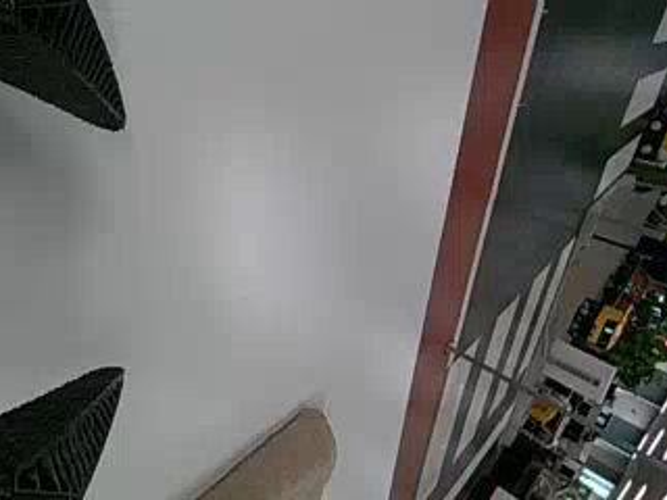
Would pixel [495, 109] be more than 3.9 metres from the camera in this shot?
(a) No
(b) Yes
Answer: a
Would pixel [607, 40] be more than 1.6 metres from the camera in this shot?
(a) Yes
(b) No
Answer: a
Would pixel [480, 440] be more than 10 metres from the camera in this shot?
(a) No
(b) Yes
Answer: a
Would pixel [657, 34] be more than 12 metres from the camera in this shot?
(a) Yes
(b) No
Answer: b
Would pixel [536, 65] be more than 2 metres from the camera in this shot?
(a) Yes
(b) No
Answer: a
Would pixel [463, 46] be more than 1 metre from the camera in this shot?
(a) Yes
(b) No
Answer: b
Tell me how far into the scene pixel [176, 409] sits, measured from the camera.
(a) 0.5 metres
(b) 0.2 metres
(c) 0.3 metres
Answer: c
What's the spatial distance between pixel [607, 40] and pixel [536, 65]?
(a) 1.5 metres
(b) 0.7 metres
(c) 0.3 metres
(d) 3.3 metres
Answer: a
